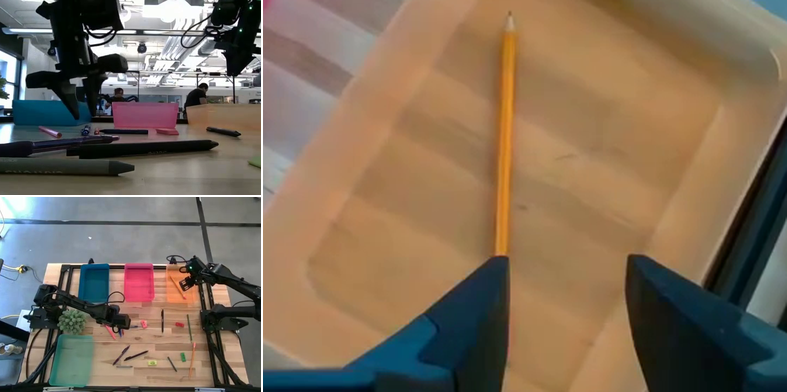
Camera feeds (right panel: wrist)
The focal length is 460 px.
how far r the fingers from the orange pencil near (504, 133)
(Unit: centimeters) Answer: 17.2
